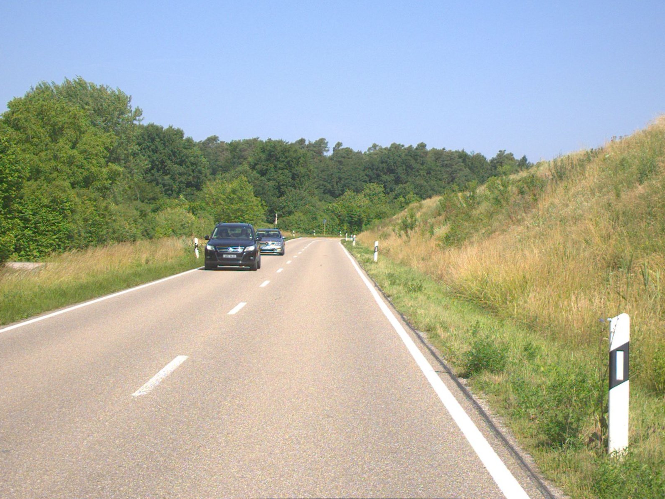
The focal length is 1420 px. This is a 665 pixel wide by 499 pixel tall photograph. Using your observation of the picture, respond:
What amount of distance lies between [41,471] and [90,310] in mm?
15570

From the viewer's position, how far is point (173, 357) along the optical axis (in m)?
16.1

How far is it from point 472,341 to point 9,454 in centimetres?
951

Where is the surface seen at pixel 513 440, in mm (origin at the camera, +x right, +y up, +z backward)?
(1315, -1376, -10327)

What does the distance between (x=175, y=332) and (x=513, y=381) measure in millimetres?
7074

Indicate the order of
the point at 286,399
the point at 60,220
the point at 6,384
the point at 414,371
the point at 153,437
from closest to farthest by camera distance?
the point at 153,437
the point at 286,399
the point at 6,384
the point at 414,371
the point at 60,220

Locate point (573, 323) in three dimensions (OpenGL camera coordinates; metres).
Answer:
(3.39, -1.03, -20.05)

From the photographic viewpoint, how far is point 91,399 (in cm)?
1226

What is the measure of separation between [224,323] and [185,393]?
8.69m

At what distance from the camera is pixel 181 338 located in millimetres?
18549

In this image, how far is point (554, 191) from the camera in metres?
47.2

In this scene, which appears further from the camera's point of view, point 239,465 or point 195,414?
point 195,414

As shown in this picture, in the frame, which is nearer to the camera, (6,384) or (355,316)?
(6,384)

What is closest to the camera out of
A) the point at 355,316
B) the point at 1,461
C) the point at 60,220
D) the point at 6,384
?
the point at 1,461

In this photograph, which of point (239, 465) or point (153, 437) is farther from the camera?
point (153, 437)

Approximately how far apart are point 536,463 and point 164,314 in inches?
568

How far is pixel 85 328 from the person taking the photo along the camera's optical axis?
19.7m

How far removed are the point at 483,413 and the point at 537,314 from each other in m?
11.3

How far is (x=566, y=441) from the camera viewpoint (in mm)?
9580

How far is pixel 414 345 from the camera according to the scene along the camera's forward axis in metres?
18.1

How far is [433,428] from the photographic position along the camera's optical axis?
35.3ft

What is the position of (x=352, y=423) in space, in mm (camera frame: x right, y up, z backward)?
(153, -1324, -10885)

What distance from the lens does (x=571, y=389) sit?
37.9 feet
